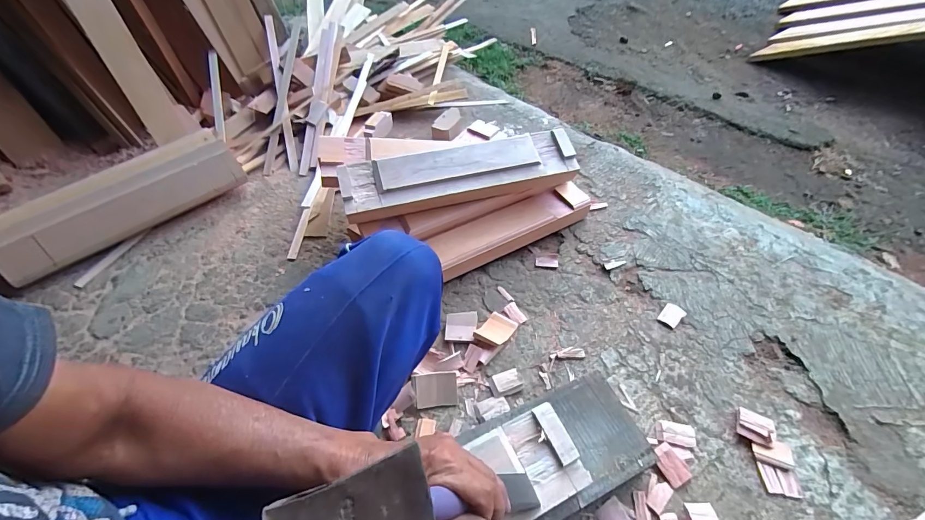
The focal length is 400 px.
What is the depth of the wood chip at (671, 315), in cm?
76.7
